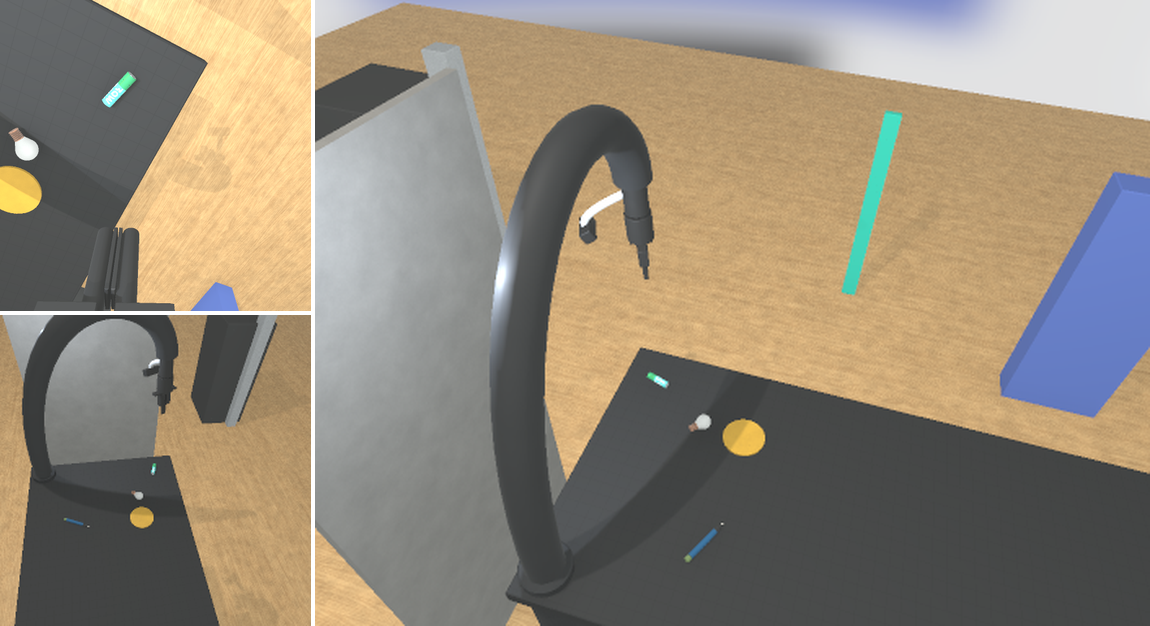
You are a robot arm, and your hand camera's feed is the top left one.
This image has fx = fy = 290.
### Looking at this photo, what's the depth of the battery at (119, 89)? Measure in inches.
14.4 in

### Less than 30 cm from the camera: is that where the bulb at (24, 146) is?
No

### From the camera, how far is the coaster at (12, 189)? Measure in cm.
44.1 cm

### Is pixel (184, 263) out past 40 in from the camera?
Yes

